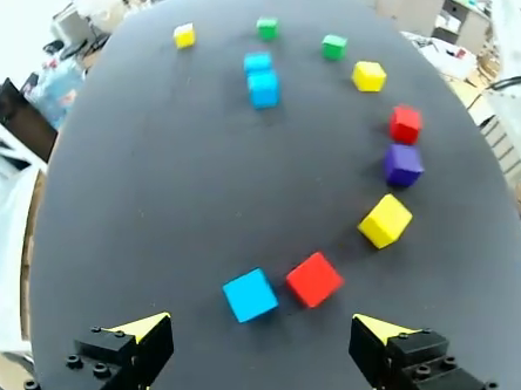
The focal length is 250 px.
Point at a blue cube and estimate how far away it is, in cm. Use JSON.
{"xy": [251, 295], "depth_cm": 17.2}
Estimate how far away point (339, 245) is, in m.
0.210
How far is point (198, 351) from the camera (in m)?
0.185
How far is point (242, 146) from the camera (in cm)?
24.9
